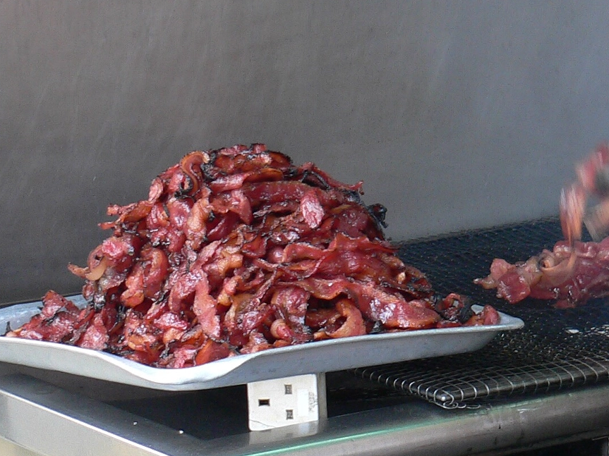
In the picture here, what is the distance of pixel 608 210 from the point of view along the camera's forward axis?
112 inches

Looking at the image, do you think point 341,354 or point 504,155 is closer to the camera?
point 341,354

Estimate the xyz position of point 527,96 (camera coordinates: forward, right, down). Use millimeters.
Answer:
(3444, 487, -289)

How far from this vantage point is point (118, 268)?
2385mm

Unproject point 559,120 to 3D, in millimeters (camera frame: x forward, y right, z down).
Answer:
(3493, 565, -240)

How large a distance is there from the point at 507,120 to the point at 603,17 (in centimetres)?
35

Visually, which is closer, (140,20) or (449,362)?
(449,362)

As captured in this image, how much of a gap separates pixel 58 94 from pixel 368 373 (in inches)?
33.6

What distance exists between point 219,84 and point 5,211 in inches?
19.3

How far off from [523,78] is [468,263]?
56 cm

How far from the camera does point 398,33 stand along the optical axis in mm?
3267

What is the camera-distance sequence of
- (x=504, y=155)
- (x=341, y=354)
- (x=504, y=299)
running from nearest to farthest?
(x=341, y=354) → (x=504, y=299) → (x=504, y=155)

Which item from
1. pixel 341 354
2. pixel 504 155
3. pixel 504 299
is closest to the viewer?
pixel 341 354

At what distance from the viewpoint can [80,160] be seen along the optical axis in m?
2.87

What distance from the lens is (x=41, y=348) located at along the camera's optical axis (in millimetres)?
2146

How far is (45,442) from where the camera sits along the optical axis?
88.0 inches

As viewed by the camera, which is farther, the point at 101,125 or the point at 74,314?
the point at 101,125

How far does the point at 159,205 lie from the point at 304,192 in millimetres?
224

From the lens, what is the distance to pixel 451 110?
336cm

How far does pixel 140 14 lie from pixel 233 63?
0.21 meters

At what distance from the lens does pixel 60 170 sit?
2852 mm

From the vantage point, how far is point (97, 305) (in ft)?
7.74

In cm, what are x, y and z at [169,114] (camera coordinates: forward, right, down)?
(297, -25, -21)
